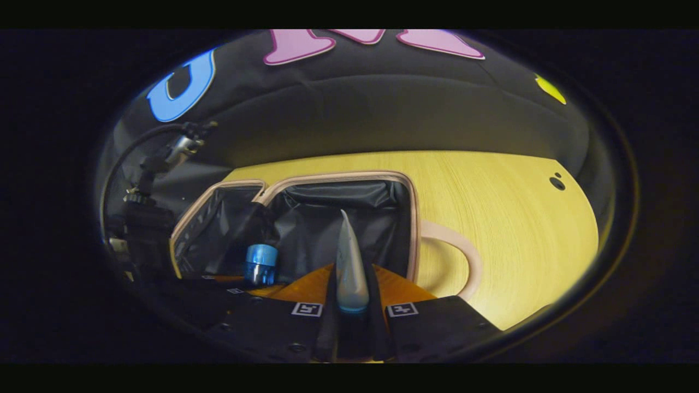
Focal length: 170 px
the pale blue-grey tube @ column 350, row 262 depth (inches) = 4.4
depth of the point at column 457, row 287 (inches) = 5.5
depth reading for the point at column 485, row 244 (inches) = 6.4
